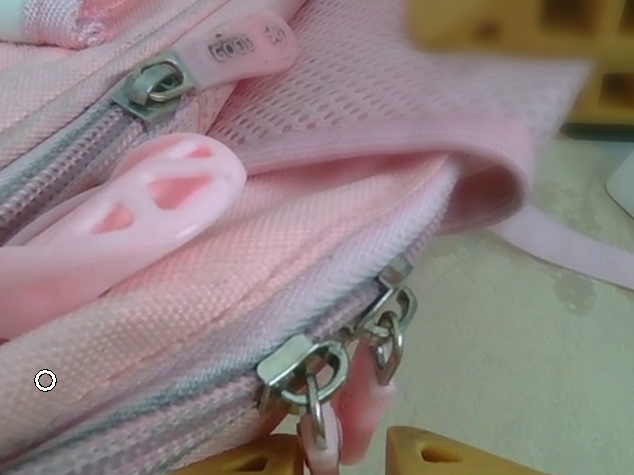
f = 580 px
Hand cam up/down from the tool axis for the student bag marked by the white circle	up
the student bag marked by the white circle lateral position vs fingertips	30mm to the left
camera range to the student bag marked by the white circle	57mm
